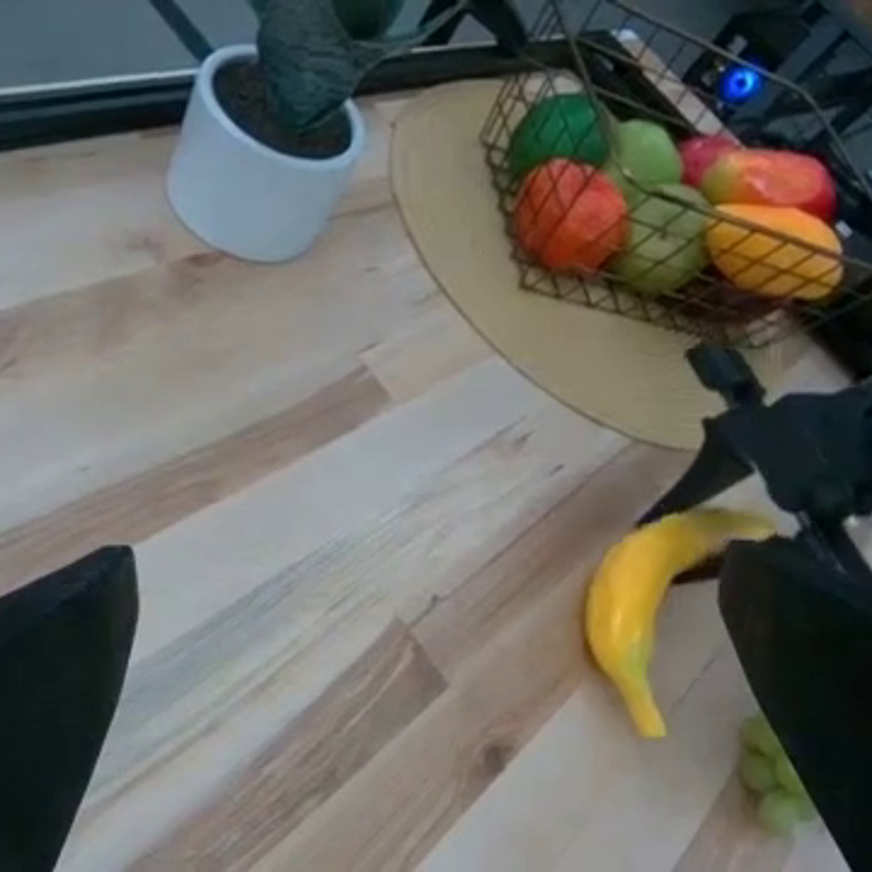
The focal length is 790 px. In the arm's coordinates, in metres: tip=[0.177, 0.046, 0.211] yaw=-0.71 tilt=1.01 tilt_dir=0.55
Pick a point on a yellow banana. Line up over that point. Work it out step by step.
Yellow banana: pixel (667, 546)
Where the gripper would land: (108, 812)
Gap right in the image: about 0.255 m
Gap up in the image: about 0.139 m
Image right, in the arm's axes = (cos(yaw), sin(yaw)) = (cos(-0.71), sin(-0.71)) = (0.758, -0.652)
Image up, in the arm's axes = (-sin(yaw), cos(yaw)) = (0.652, 0.758)
Move = gap right * image right + gap up * image up = 0.255 * (0.758, -0.652) + 0.139 * (0.652, 0.758) = (0.284, -0.061) m
Target = tip + move = (0.177, 0.046) + (0.284, -0.061) = (0.461, -0.015) m
Distance to move = sqrt(0.284^2 + (-0.061)^2) = 0.290 m
Lined up before moving (within 0.02 m)? 0.290 >= 0.02, so no
